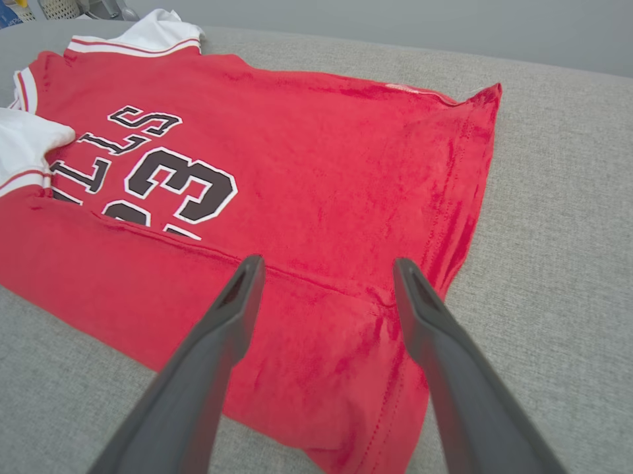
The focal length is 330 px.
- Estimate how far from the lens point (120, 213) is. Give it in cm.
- It's about 20.5 centimeters away.
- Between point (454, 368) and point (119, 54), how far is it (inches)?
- Close to 14.8 inches.
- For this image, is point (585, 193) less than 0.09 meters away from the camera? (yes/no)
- No
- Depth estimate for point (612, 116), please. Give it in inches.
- 8.7 inches.
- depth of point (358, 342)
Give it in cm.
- Around 15.2 centimeters.
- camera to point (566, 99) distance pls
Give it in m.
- Close to 0.233 meters.
